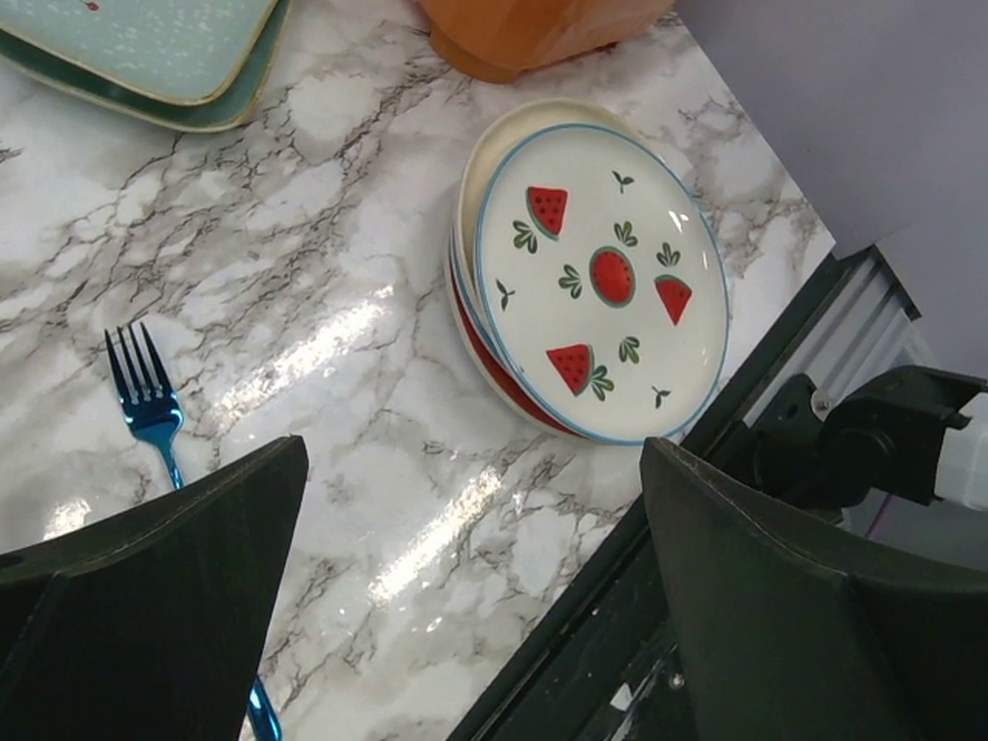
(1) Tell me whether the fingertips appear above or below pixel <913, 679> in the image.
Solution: Above.
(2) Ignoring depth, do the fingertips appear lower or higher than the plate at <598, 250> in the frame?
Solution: Lower.
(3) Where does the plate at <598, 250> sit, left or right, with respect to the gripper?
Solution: Right.
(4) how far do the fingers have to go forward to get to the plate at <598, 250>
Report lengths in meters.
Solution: 0.233 meters.
